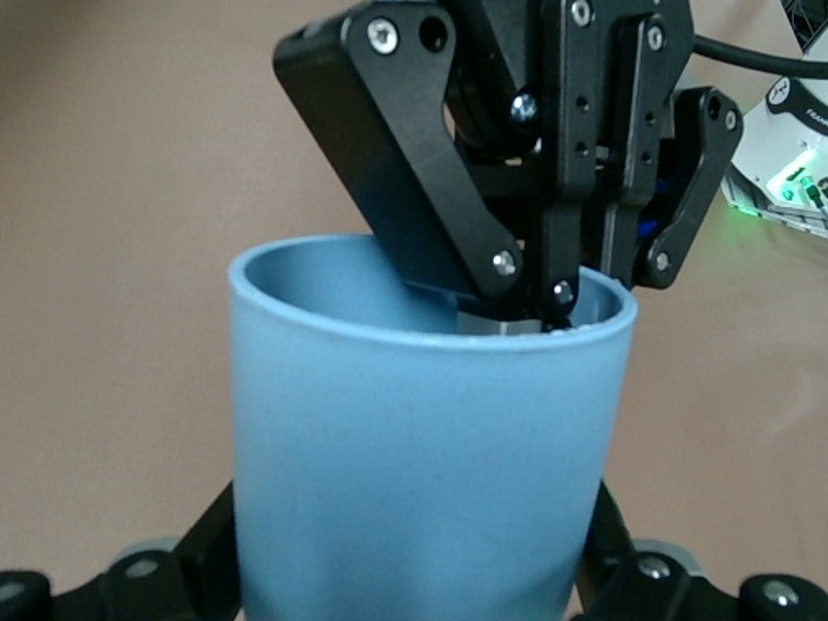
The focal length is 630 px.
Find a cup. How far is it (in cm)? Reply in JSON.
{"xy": [419, 458], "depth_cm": 10.0}
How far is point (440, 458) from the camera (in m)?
0.101
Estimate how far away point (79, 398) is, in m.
0.459
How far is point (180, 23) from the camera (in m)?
0.724
